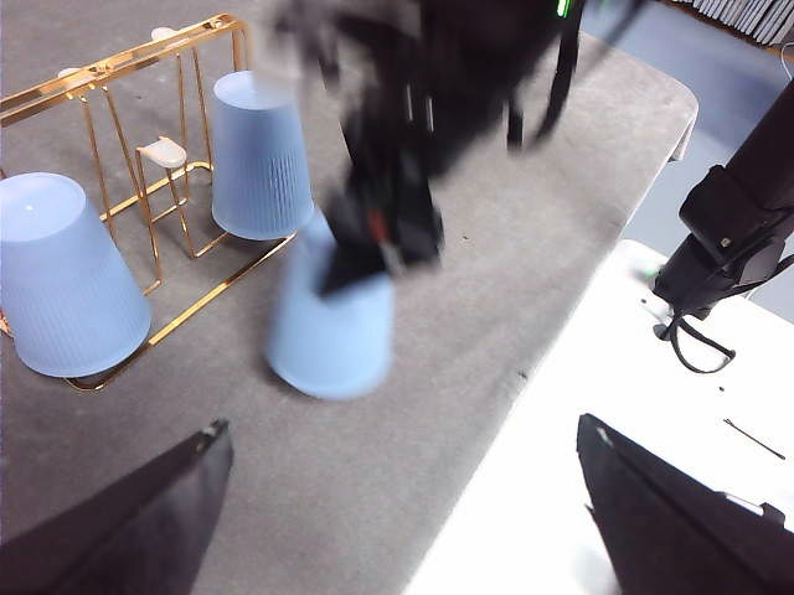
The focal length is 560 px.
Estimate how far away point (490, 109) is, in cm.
26.2
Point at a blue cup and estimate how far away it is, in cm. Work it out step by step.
Location: (76, 306)
Endpoints: (30, 174), (97, 371)
Size in pixels = sqrt((97 - 30)^2 + (371 - 174)^2) = 208 px
Physical size: about 12.7 cm
Distance from the camera = focal length * physical size / size in pixels = 560 * 12.7 / 208 = 34.2 cm
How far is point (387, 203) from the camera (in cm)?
29.5
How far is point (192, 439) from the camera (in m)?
0.11
